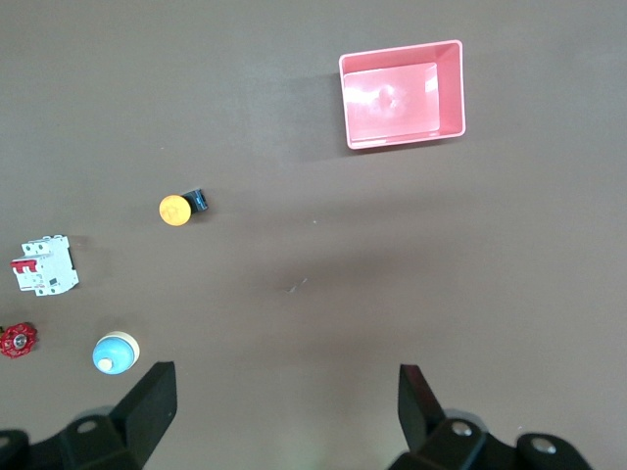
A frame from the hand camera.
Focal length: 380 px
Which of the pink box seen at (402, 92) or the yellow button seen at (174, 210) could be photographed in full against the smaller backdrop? the yellow button
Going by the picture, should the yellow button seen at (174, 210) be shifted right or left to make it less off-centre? right
